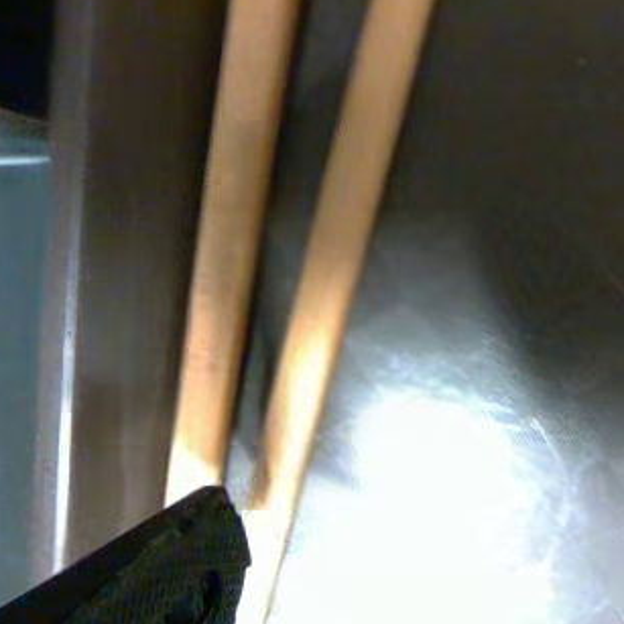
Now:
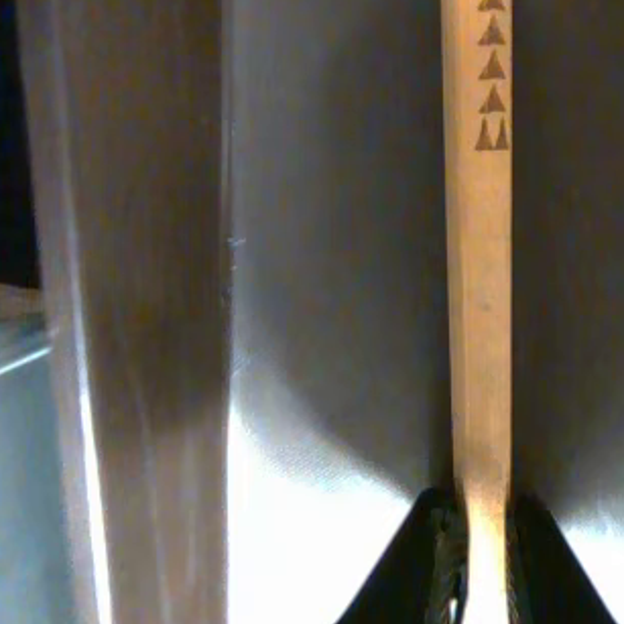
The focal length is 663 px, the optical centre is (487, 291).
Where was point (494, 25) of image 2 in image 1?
out of view
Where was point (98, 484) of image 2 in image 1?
[69, 303]
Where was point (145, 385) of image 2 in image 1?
[129, 209]
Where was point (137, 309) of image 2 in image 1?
[132, 129]
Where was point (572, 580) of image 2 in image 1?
on the gripper
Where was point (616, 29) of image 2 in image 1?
out of view
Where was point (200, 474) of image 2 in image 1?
[170, 315]
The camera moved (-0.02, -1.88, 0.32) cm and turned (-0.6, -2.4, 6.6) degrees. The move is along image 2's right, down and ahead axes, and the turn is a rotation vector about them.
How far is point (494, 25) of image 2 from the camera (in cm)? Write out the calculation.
Same point in image 1: out of view, so can't triangulate
Depth ≈ 7.5 cm
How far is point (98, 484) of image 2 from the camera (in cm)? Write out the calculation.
Same point in image 1: (69, 303)
Lens distortion: small
Without the rotation = (69, 303) rotated by (0.6, 2.4, -6.6) degrees = (111, 341)
Disparity in y = 341 - 484 = -143 px
Pixels from centre = 341 - 291 = 50 px
Depth = (focal length · move down - pixels from centre · move ahead) / disparity = (663 · (-1.88) - 50 · 0.32) / (-143) = (-1246.44 - 16) / (-143) = -1262.44 / (-143) = 8.8 cm
